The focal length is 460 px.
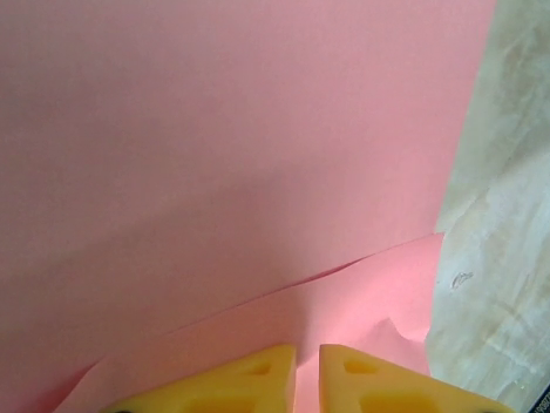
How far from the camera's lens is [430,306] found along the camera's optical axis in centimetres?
13.0

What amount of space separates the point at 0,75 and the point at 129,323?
3.6 centimetres

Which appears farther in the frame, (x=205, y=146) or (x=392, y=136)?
(x=392, y=136)

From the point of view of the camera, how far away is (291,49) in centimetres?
6.4

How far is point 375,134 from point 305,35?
0.027 metres

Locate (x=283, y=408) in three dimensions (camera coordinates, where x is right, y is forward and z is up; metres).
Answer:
(0.001, 0.067, -0.029)

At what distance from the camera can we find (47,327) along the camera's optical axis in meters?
0.058

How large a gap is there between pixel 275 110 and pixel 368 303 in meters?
0.057

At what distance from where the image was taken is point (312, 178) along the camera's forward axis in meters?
0.078

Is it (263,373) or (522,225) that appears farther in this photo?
(522,225)

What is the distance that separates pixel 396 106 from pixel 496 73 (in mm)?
38

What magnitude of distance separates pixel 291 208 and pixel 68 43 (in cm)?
4.2

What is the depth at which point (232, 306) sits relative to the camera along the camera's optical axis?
0.078 m

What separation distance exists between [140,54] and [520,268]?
176 mm

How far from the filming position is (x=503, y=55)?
10.4 centimetres

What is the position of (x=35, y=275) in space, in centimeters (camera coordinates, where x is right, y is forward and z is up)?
(-2.7, 5.4, -0.8)

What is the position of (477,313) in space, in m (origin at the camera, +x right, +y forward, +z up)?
(0.075, 0.166, -0.039)

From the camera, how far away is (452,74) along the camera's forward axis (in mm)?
93

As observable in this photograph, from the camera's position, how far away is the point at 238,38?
5.8 centimetres

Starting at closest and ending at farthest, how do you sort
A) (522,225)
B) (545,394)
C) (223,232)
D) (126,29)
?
1. (126,29)
2. (223,232)
3. (522,225)
4. (545,394)

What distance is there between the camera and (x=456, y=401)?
6.6cm

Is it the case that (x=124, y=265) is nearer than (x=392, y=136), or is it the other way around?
(x=124, y=265)

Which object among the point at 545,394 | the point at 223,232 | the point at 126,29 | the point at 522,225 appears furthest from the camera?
the point at 545,394
